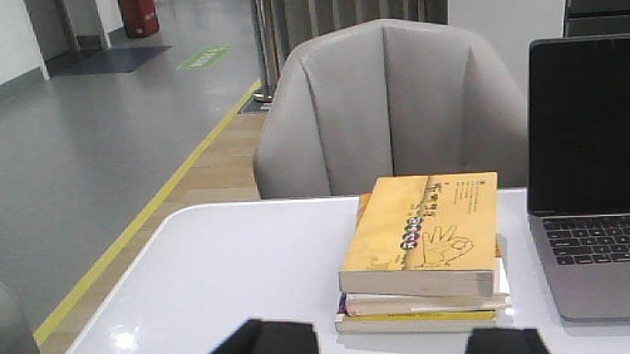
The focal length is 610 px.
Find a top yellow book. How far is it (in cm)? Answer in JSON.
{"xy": [426, 232], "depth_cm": 62.4}
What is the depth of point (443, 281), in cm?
56.7
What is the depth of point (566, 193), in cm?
75.2
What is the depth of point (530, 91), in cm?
71.5
